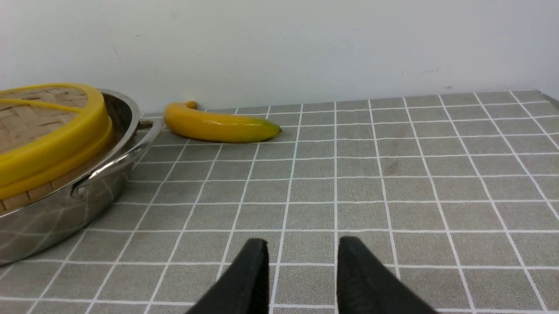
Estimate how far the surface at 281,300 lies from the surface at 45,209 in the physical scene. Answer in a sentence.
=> The surface at 45,209 and the surface at 281,300 are 18.9 centimeters apart.
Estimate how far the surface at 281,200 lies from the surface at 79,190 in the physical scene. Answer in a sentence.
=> The surface at 79,190 and the surface at 281,200 are 17.0 centimeters apart.
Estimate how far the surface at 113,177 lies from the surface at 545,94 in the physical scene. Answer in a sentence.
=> The surface at 545,94 and the surface at 113,177 are 49.2 centimeters apart.
